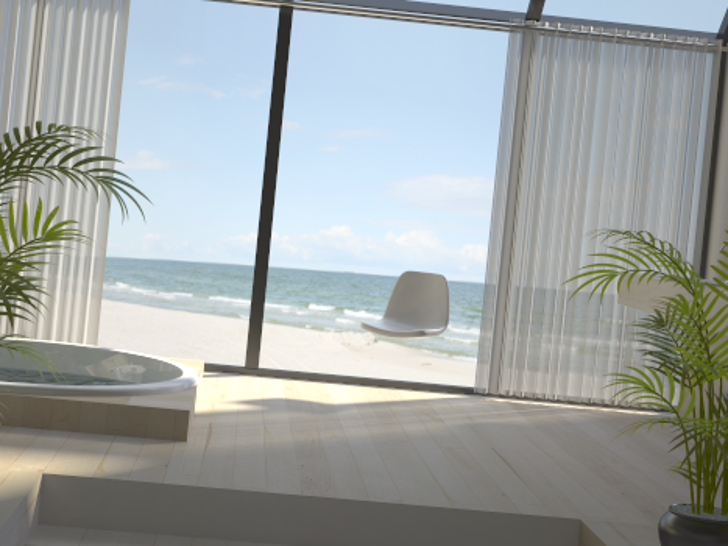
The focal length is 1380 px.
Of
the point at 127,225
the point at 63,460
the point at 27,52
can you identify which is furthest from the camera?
the point at 127,225

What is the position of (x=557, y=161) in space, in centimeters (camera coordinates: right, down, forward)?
(106, -62, 760)

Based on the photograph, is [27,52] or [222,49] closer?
[27,52]

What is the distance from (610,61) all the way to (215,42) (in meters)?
10.7

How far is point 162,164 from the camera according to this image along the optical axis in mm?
17616

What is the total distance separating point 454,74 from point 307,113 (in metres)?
1.97

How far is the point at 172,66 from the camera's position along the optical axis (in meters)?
17.6

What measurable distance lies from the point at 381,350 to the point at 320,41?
409 centimetres

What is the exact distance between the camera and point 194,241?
1777 centimetres

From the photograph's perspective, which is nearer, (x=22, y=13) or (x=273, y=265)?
(x=22, y=13)

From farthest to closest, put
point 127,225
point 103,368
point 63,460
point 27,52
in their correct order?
point 127,225 > point 27,52 > point 103,368 > point 63,460

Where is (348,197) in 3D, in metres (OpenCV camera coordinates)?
(-0.21, -0.99, 17.92)

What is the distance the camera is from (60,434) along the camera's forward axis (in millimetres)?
5356

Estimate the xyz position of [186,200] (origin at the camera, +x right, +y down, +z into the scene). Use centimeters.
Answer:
(-229, -94, 1770)

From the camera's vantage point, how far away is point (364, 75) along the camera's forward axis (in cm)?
1785

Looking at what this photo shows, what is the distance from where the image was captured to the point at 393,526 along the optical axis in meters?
4.73

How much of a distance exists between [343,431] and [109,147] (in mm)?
2313

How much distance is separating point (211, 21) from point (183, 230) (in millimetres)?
2717

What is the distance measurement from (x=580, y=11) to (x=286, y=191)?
4.43 meters

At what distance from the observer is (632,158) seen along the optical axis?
7683 millimetres

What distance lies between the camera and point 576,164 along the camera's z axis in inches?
300

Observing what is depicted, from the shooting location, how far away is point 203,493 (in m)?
4.68

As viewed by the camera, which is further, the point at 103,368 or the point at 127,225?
the point at 127,225
